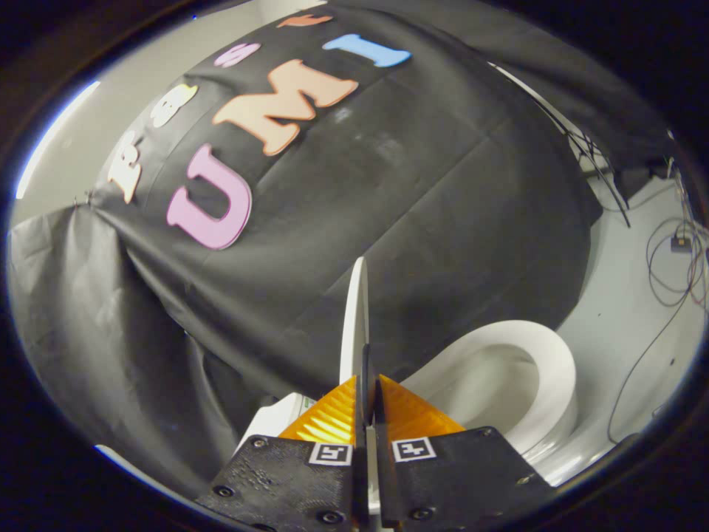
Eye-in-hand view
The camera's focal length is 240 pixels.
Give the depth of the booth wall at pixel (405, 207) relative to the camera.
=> It's roughly 21.6 in from the lens.
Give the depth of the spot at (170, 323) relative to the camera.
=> It's roughly 22.0 in from the lens.
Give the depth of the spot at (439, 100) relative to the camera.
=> It's roughly 18.4 in from the lens.
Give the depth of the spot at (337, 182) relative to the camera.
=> It's roughly 21.9 in from the lens.
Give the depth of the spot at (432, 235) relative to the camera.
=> It's roughly 21.8 in from the lens.
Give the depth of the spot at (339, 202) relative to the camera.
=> It's roughly 22.2 in from the lens.
